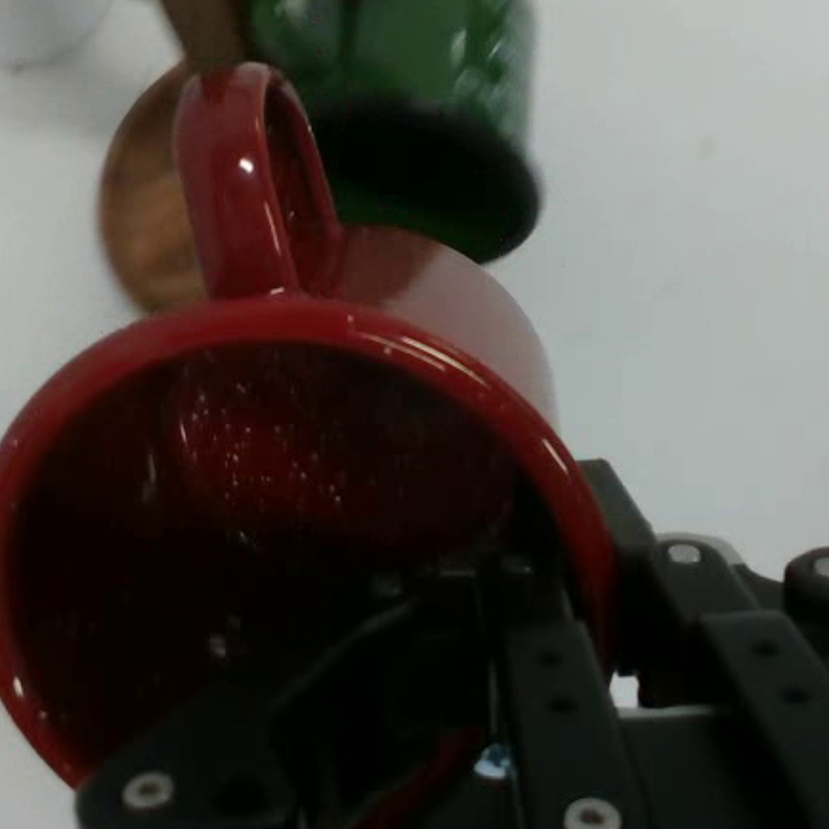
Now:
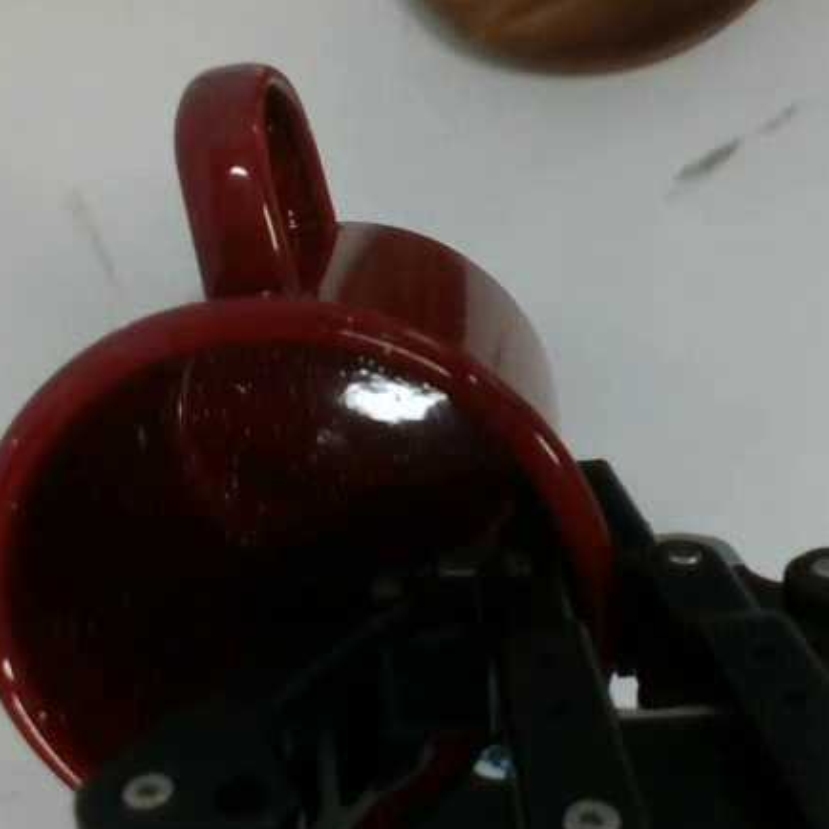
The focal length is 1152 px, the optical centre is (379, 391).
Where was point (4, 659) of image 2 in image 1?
moved
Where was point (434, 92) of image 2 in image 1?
hidden
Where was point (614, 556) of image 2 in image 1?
on the gripper
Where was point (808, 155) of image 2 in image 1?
hidden
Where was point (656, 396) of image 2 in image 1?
hidden
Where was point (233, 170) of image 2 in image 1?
moved
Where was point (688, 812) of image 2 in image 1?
on the gripper
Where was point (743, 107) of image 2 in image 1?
hidden
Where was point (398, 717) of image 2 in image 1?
moved
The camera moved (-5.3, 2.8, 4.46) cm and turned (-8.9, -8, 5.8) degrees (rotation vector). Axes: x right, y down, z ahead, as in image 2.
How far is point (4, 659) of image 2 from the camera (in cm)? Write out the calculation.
In image 1: it moved, so can't triangulate
Estimated depth ≈ 17.0 cm
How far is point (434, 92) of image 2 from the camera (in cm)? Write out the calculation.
In image 1: hidden, so can't triangulate
Estimated depth ≈ 38.9 cm
